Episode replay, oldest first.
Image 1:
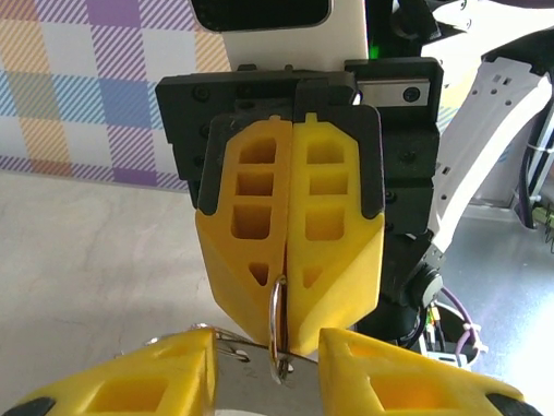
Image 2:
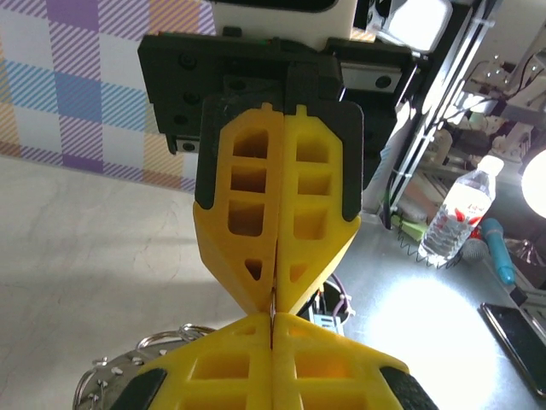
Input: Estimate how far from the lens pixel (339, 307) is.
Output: 523 mm
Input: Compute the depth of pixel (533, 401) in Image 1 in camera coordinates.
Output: 451 mm
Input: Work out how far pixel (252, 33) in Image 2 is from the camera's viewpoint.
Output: 130 mm
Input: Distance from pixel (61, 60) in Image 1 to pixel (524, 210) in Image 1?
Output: 817 mm
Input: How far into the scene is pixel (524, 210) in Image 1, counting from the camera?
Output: 706 mm
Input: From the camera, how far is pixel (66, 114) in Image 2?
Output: 690 mm
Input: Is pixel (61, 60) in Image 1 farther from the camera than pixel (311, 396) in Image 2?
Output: Yes
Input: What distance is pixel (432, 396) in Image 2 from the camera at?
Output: 435 mm
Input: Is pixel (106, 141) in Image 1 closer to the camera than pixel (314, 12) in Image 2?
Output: No
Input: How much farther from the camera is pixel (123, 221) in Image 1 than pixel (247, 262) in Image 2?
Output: 563 mm
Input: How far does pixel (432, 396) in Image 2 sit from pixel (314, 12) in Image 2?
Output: 491 mm
